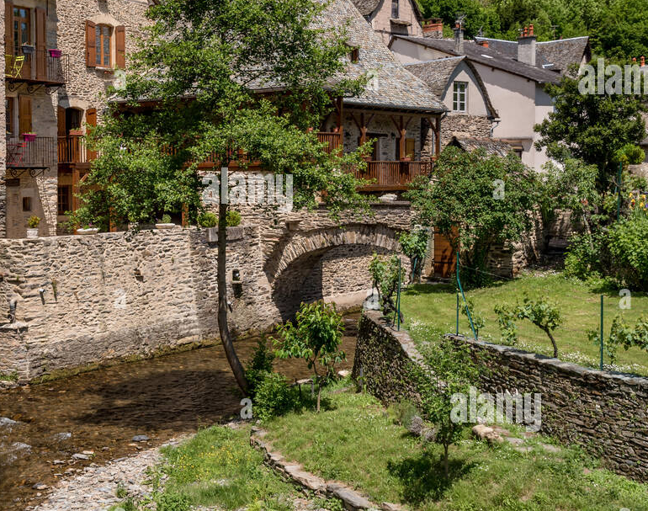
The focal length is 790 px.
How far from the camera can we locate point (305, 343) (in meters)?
18.0

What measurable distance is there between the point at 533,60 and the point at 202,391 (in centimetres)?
3700

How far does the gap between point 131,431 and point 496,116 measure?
26832 millimetres

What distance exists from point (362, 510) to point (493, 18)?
67.5 metres

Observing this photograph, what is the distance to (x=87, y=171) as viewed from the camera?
28944 millimetres

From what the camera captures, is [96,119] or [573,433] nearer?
[573,433]

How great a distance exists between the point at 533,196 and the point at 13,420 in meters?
18.2

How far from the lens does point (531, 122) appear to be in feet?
142

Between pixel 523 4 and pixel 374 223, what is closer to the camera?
pixel 374 223

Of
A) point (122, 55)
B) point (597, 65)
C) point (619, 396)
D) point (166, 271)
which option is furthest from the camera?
point (597, 65)

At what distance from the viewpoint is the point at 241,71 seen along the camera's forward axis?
19146 mm

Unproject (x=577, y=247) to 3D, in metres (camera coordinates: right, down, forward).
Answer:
(8.15, -0.29, 26.41)

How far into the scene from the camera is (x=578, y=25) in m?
70.9

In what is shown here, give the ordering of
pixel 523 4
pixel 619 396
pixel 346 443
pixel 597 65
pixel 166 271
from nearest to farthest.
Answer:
pixel 619 396 → pixel 346 443 → pixel 166 271 → pixel 597 65 → pixel 523 4

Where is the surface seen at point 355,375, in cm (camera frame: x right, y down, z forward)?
(79, 309, 2057)

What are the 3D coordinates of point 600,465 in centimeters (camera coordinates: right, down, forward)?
(427, 325, 1286)

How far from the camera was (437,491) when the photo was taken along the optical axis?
41.3ft

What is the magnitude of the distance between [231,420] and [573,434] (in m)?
8.64

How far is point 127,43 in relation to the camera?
31168mm

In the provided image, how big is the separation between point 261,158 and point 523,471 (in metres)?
8.96

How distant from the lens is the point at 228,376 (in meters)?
23.5

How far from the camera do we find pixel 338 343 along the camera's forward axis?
1822 centimetres

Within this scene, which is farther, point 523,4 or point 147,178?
point 523,4
